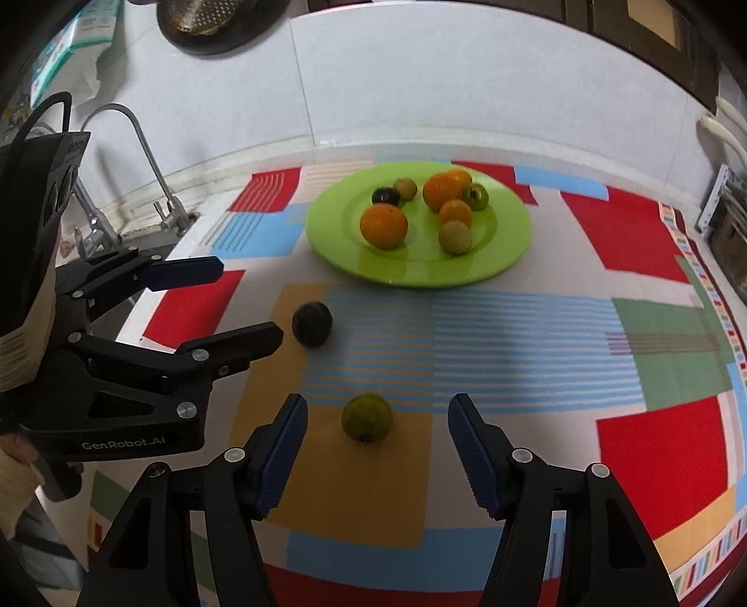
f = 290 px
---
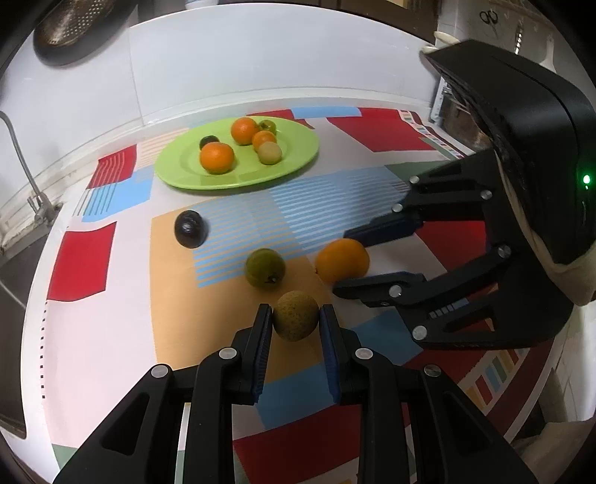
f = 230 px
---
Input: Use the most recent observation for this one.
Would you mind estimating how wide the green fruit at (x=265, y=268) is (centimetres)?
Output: 2.7 cm
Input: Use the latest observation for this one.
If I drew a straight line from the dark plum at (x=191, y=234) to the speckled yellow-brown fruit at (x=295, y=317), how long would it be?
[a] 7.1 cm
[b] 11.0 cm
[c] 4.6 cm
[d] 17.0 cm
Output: [b] 11.0 cm
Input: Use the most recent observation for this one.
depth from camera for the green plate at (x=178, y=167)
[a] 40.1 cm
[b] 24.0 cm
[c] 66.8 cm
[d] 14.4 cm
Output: [b] 24.0 cm
